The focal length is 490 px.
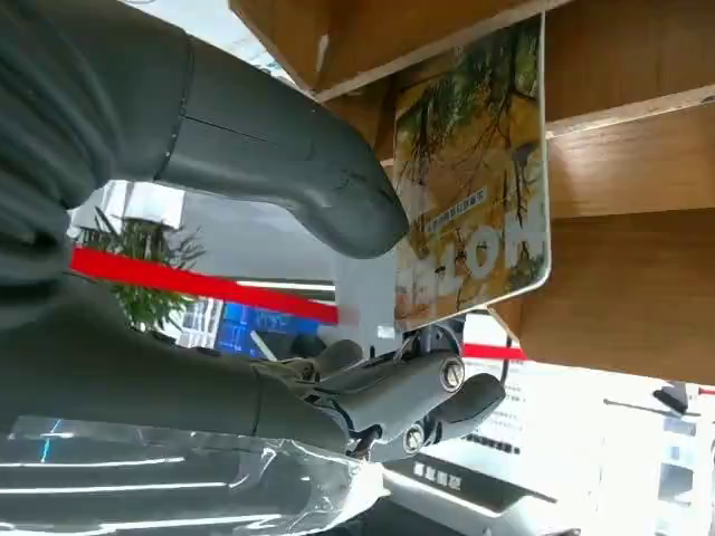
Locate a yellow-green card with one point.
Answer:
(477, 190)

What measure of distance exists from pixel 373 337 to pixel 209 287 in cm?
43.0

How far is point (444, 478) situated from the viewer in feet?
18.54

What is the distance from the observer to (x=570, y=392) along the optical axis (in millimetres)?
4918

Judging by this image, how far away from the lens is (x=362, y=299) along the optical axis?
125.2cm

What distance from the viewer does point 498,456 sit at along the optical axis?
17.205ft

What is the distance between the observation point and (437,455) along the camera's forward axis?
5.78 metres

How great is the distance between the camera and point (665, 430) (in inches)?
196.07

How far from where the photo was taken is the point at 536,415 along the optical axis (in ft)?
16.61

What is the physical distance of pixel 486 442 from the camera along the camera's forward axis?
5378mm

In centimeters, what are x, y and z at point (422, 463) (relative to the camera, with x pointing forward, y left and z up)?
(589.3, -81.4, -242.3)

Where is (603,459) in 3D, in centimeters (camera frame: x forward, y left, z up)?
(529.4, -284.1, -221.5)
